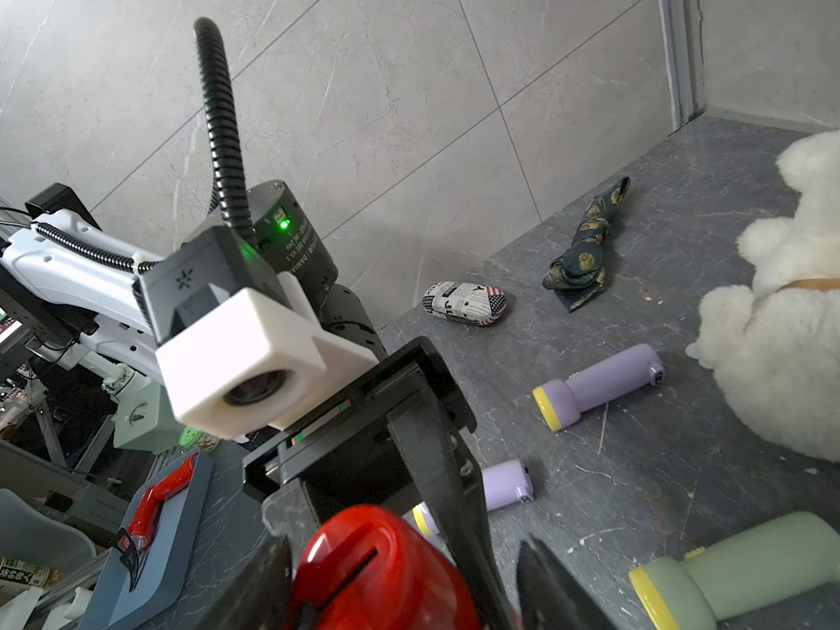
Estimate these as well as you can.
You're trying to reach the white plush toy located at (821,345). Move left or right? Confirmed: right.
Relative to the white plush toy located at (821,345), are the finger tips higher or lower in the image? In the image, the finger tips appear lower than the white plush toy located at (821,345).
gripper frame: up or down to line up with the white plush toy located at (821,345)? Go down.
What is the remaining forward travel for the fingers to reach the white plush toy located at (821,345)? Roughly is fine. 6 inches ahead.
